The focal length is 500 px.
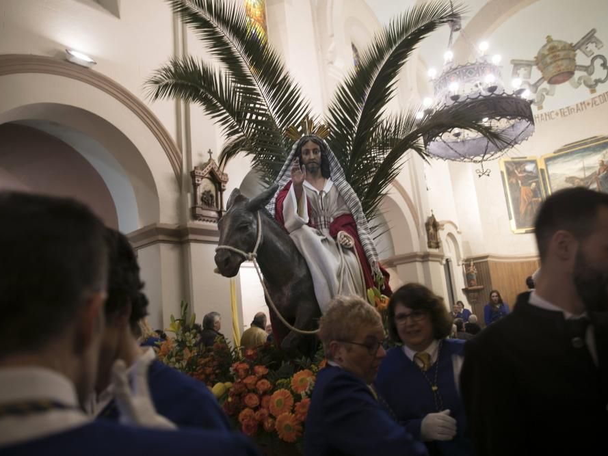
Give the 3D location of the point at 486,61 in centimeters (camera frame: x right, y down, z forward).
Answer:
(428, -390, 1167)

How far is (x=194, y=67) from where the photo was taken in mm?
6444

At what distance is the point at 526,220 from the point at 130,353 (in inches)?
817

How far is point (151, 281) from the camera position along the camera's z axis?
751 cm

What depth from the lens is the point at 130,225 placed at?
8.02m

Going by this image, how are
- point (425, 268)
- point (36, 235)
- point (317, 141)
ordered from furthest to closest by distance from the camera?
point (425, 268) > point (317, 141) > point (36, 235)

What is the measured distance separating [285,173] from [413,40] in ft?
9.88

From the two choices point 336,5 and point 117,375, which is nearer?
point 117,375

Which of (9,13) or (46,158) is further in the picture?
(46,158)

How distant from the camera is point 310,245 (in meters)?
3.97

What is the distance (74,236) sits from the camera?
81 cm

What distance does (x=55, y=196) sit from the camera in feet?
2.80

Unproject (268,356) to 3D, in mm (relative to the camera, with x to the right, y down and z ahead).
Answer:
(-272, 982, 3797)

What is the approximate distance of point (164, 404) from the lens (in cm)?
123

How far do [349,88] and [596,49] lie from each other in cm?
1706

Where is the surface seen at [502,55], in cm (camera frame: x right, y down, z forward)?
(810, -704, 2032)

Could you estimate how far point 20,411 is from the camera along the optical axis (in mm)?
657

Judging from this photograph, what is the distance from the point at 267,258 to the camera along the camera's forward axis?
12.8 feet

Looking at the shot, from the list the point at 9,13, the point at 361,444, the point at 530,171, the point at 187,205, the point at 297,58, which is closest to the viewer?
the point at 361,444

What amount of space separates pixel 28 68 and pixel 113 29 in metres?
1.72

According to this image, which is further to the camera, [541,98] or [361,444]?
[541,98]

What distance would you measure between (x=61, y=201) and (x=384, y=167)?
554cm

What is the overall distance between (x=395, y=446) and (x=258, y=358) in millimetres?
2314
